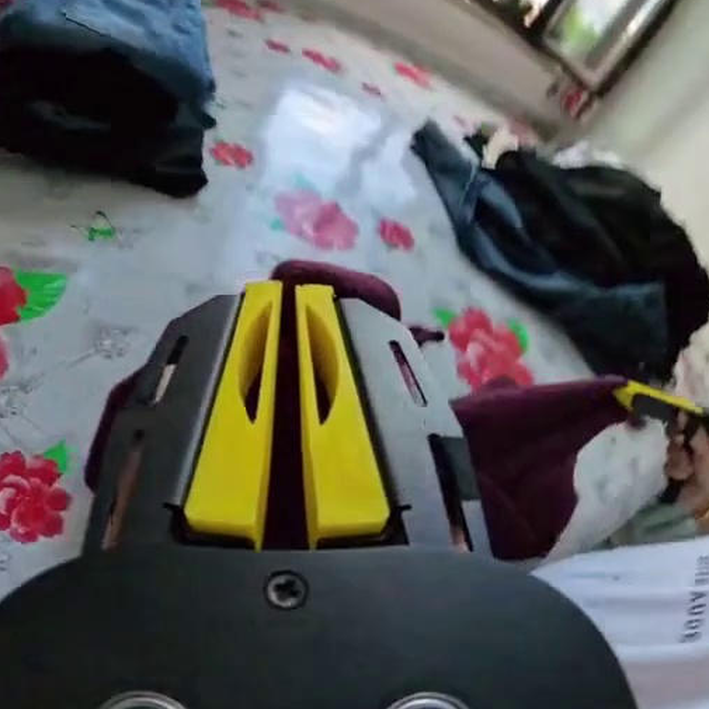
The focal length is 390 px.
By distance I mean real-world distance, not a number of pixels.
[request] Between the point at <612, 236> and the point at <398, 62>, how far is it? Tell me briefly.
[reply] Around 1.07 m, point to point.
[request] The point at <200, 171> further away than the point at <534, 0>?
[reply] no
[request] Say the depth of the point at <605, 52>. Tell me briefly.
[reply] I'd estimate 1.58 m.
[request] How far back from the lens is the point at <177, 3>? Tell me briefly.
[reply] The point at <177, 3> sits about 0.35 m away.
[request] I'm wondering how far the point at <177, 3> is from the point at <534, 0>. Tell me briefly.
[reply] Around 2.30 m, point to point.
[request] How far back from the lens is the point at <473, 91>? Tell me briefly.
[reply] Somewhere near 1.66 m.
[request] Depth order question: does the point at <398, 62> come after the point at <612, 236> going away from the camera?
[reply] yes
